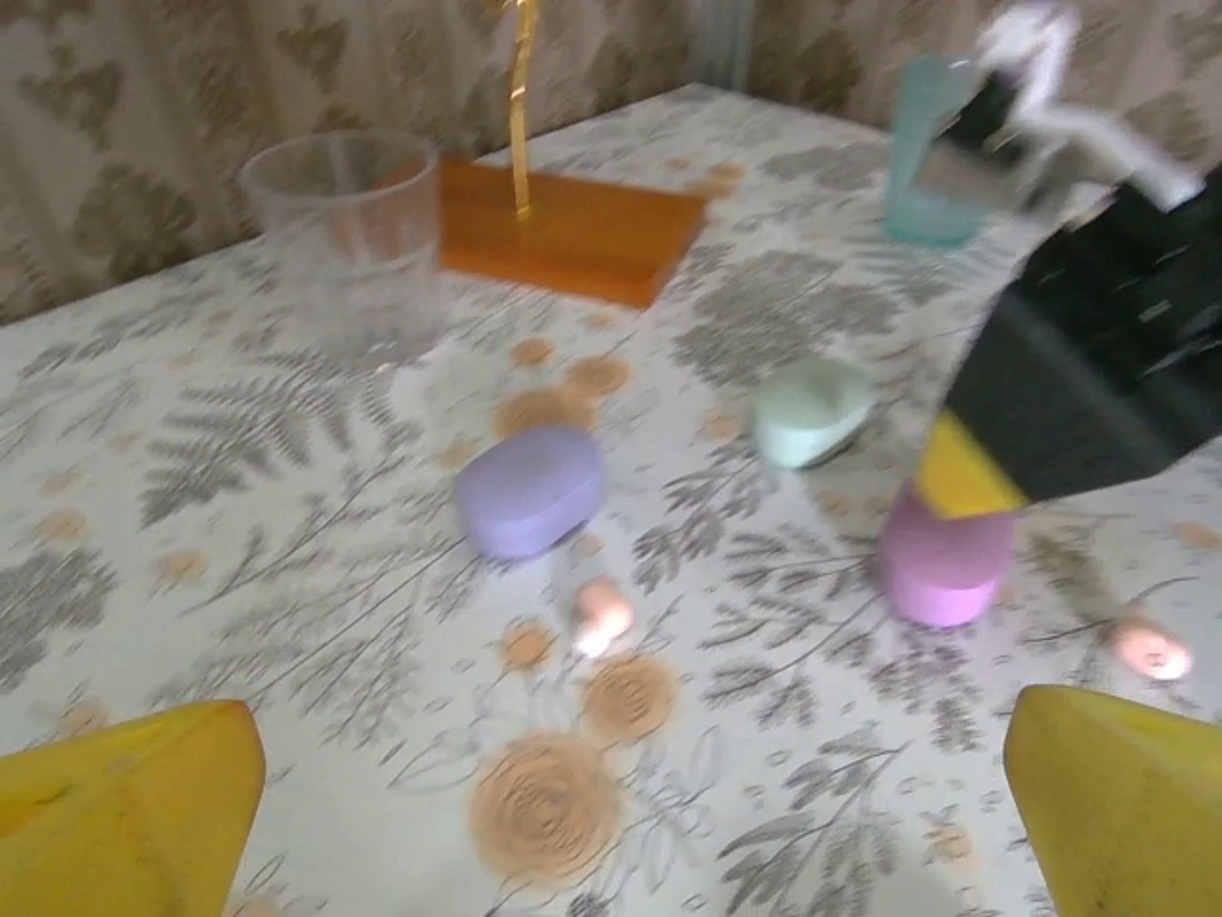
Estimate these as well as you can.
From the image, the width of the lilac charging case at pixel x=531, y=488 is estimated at 5.8 cm.
